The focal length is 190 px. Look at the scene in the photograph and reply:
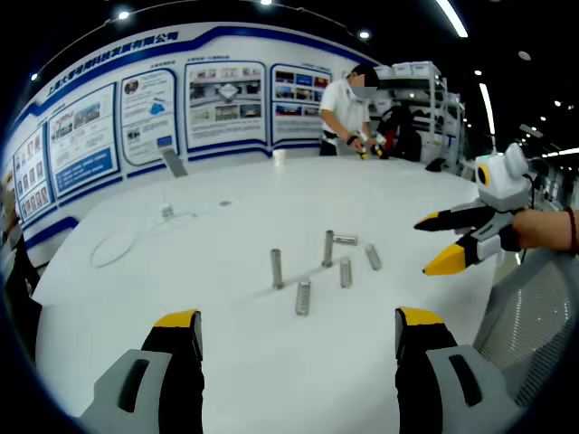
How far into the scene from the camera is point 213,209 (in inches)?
19.27

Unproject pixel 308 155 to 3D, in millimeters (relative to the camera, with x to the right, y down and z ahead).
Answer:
(190, -941, 2625)

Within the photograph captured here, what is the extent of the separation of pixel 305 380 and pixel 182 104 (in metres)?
2.301

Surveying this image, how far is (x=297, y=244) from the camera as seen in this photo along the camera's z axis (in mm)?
340

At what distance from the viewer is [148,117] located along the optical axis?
1361mm

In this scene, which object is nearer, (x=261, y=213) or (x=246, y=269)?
(x=246, y=269)

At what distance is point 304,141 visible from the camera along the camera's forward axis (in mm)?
2494

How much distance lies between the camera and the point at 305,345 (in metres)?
0.168

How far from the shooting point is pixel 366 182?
0.720m

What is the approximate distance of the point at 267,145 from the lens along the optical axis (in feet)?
7.389

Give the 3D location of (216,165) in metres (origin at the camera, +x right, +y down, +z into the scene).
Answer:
(-0.906, -0.661, 2.032)

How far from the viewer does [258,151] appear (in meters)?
2.229

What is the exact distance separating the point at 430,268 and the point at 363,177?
693mm

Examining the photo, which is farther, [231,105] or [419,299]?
[231,105]

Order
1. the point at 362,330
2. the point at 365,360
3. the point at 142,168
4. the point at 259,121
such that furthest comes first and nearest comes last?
the point at 259,121 > the point at 142,168 > the point at 362,330 > the point at 365,360

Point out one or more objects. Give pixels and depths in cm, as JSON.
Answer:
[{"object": "person", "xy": [348, 109], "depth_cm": 132.6}, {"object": "pins", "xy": [276, 268], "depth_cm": 22.8}]

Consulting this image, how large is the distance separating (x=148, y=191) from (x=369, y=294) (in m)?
0.965

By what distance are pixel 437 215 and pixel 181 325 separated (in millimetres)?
321
